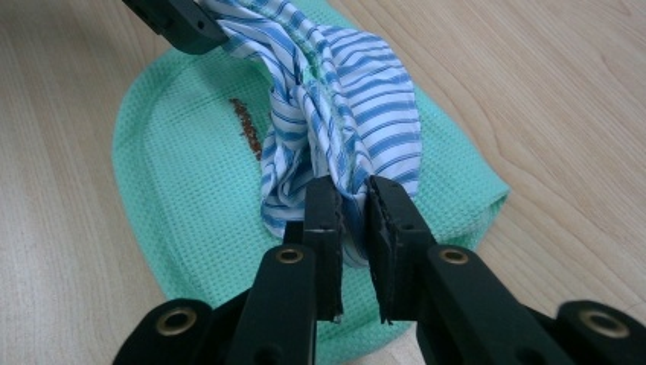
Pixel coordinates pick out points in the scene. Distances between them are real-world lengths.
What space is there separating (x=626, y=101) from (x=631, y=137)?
27mm

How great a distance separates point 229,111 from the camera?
6.71 inches

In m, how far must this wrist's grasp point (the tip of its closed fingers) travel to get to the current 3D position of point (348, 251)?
0.019

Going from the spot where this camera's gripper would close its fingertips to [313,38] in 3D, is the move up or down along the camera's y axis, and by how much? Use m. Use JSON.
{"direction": "up", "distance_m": 0.060}

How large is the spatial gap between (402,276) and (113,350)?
121 mm

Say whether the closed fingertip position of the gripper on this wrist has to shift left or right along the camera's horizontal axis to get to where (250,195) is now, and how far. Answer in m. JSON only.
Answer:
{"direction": "left", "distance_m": 0.042}

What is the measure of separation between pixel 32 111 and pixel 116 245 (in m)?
0.089

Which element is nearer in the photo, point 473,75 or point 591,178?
point 591,178

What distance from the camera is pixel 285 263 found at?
0.067 m

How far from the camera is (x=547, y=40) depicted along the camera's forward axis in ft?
0.693

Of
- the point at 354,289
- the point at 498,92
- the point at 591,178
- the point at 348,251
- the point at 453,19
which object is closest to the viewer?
the point at 348,251

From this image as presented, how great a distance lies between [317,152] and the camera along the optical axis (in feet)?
0.335

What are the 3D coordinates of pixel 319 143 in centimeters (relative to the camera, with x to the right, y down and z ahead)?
(-0.1, -1.1, 9.7)

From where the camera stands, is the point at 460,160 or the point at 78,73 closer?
the point at 460,160

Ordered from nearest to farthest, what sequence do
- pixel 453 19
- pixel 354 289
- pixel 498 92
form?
pixel 354 289
pixel 498 92
pixel 453 19

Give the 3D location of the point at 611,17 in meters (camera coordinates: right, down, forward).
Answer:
(0.196, -0.112, 0.223)

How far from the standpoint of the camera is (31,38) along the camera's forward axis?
0.609ft

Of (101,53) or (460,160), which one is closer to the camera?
(460,160)

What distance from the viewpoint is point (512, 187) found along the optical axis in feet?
0.544

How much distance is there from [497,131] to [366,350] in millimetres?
132

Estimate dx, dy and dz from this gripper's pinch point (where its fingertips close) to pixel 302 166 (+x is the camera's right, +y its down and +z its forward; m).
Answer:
(-0.016, -0.012, 0.013)

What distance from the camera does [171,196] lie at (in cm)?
15.4

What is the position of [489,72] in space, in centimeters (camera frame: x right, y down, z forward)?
(10.0, -6.6, 19.7)

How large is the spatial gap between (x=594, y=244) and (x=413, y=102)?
113 mm

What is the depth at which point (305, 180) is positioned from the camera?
0.127m

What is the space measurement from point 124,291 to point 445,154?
145mm

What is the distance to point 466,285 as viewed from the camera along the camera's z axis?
6.0 cm
